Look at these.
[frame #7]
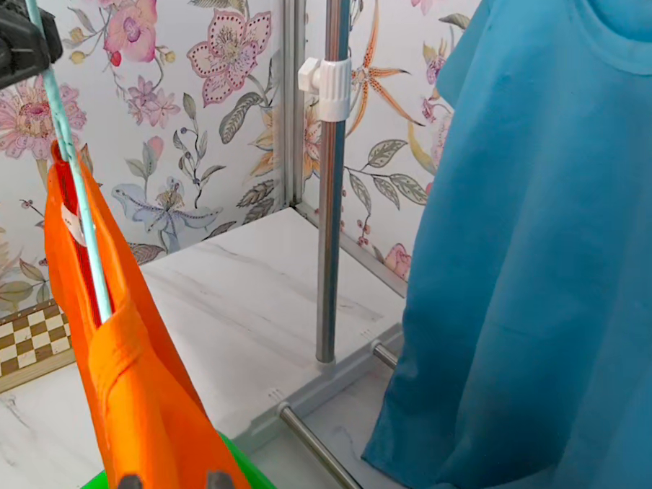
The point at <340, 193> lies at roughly 50.8 centimeters from the camera.
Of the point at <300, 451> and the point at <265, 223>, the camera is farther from the point at <265, 223>.
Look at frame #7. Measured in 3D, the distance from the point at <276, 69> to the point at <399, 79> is 25.5 centimeters.
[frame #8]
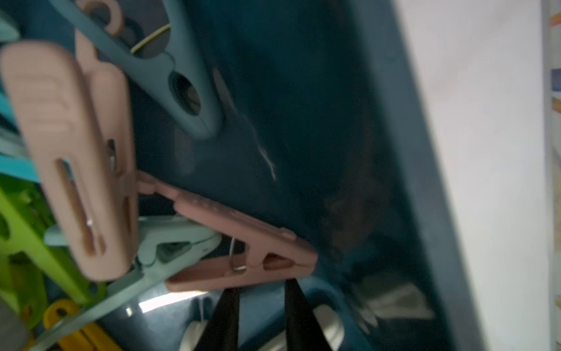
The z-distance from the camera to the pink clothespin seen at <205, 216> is 7.4 centimeters.
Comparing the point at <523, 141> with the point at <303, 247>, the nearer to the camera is the point at <303, 247>.
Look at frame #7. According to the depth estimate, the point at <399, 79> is 75.4 centimeters from the camera.
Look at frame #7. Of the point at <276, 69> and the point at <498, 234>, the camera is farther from the point at <276, 69>.
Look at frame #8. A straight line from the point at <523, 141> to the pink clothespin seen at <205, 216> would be 15.5 centimeters long.
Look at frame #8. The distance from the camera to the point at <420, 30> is 9.6 centimeters.
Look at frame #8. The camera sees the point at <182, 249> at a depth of 7.8 centimeters.
